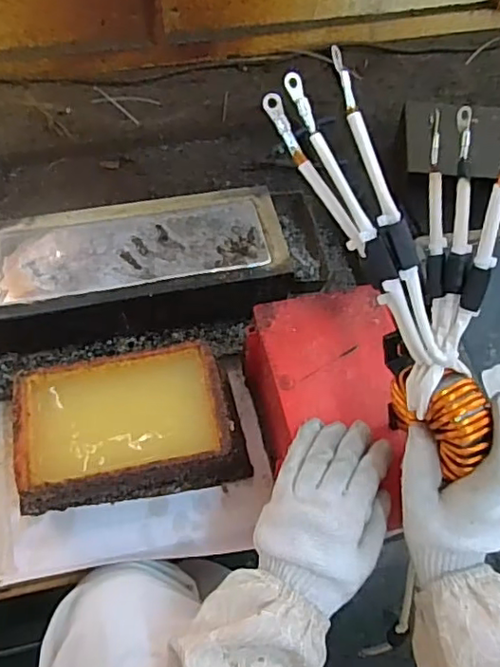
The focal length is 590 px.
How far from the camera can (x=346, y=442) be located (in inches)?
19.47

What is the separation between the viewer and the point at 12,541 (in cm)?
57.3

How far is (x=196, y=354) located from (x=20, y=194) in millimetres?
394

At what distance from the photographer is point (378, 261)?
15.35 inches

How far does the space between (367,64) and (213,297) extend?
2.012 ft

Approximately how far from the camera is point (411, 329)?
414 millimetres

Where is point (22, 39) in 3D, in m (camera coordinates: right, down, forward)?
(-0.368, -0.476, 0.974)

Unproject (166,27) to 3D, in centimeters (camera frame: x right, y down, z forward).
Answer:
(-13.6, -50.1, 98.3)

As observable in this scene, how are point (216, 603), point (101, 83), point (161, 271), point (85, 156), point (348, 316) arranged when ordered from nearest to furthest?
point (216, 603)
point (348, 316)
point (161, 271)
point (85, 156)
point (101, 83)

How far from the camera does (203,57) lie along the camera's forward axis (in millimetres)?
1035

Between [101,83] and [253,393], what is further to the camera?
[101,83]

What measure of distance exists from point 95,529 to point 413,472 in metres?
0.32

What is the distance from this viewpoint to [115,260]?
2.162 feet

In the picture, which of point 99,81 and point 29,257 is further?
point 99,81

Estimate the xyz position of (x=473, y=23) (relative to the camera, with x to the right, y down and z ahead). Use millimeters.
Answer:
(406, -561, 1075)

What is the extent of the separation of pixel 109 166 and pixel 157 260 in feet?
0.87

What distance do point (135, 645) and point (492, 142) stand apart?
29.85 inches

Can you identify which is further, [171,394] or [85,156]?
[85,156]

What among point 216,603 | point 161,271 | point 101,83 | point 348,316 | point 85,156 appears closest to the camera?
point 216,603

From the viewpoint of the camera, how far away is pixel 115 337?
2.279 feet

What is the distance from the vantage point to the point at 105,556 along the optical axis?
0.57 m

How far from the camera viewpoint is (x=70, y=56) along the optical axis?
1005mm

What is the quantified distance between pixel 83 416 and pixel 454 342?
0.35 m
